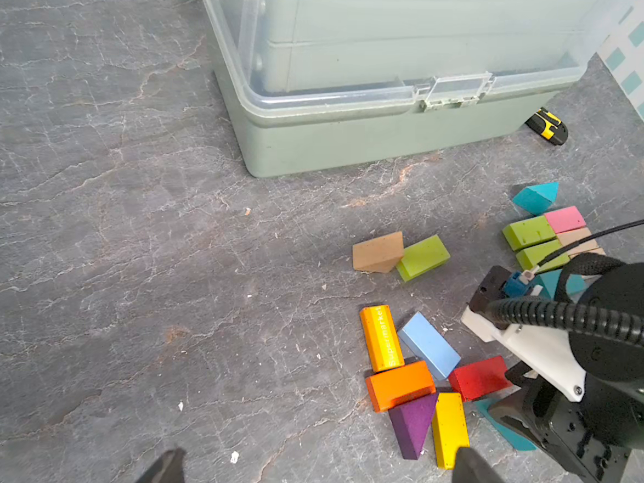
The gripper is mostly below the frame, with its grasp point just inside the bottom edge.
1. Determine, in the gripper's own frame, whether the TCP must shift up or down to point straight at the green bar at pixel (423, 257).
In the gripper's frame, pointing straight at the green bar at pixel (423, 257) requires the gripper to move down.
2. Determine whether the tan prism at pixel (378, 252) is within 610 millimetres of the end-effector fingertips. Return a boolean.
True
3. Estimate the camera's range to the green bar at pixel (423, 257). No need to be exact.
Looks like 401 millimetres.
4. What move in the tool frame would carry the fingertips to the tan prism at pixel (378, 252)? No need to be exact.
The TCP reaches the tan prism at pixel (378, 252) after a tool-frame translation of 66 millimetres right, 72 millimetres down and 291 millimetres forward.
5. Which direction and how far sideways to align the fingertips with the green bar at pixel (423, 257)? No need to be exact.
117 millimetres right to line up with the green bar at pixel (423, 257).
